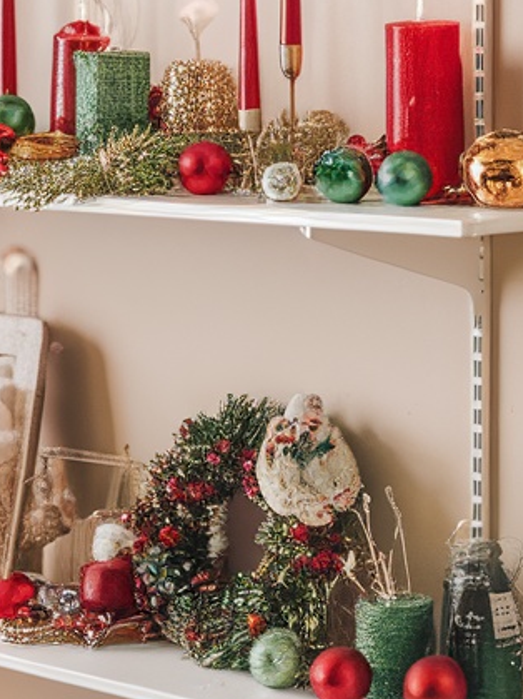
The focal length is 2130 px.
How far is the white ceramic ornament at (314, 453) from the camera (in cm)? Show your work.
Opposite edges: (309, 395), (310, 527)
True size ≈ 12.9 cm
Size in the image = sqrt((310 - 309)^2 + (527 - 395)^2) = 132 px
Depth = focal length * true size / size in the image = 2130 * 12.9 / 132 = 208.2 cm
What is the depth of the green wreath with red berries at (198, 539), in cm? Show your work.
Opposite edges: (244, 396), (244, 670)
True size ≈ 28.1 cm
Size in the image = 670 - 396 = 274 px
Depth = focal length * true size / size in the image = 2130 * 28.1 / 274 = 218.4 cm
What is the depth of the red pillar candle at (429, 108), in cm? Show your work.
Opposite edges: (428, 20), (430, 194)
True size ≈ 16.3 cm
Size in the image = sqrt((430 - 428)^2 + (194 - 20)^2) = 174 px
Depth = focal length * true size / size in the image = 2130 * 16.3 / 174 = 199.5 cm
